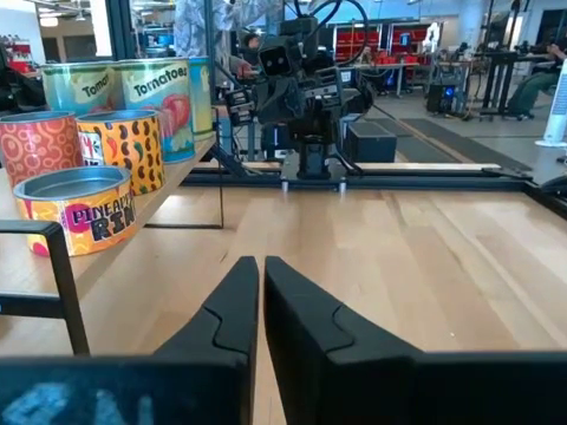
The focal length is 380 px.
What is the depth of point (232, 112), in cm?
62.4
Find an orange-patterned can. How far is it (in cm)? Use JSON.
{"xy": [119, 135], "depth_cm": 27.7}
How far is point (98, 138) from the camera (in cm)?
27.8
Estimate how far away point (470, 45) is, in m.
4.79
